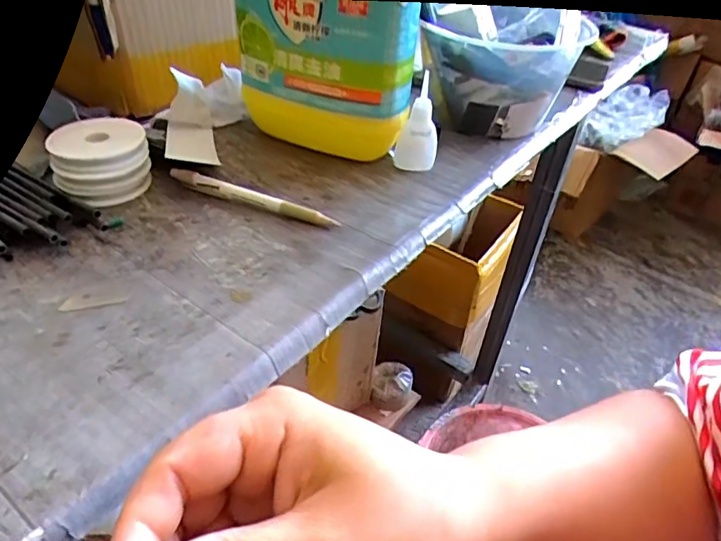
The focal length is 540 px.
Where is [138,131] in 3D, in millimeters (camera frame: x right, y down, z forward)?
(-168, -105, 404)

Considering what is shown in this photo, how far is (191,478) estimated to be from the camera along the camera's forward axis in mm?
158

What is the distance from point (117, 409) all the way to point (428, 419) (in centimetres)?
106.4

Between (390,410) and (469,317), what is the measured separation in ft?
0.839

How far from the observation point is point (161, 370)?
0.276 meters

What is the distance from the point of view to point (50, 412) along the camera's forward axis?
254 millimetres

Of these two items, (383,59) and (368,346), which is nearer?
(383,59)

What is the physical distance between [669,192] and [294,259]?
6.686 ft

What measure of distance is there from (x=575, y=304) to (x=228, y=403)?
5.363ft

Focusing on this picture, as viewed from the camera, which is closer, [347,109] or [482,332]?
[347,109]

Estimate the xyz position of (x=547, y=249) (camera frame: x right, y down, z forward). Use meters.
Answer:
(0.677, -0.075, 1.937)

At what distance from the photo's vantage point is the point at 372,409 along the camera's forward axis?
1060 millimetres

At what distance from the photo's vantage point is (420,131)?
0.433m

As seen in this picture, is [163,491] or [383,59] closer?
[163,491]

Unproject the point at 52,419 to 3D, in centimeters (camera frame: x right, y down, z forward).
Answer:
(-14.4, 7.0, 25.0)

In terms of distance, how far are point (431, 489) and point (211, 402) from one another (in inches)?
5.33

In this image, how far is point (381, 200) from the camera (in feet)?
1.379

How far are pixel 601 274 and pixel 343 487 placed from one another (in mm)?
1886

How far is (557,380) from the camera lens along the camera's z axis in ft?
4.523

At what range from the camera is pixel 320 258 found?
35.2 cm

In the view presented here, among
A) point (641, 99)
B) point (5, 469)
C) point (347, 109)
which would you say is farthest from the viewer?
point (641, 99)

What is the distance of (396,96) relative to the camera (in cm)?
42.0

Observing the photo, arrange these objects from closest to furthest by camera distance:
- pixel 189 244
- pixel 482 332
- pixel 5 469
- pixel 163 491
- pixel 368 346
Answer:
pixel 163 491
pixel 5 469
pixel 189 244
pixel 368 346
pixel 482 332
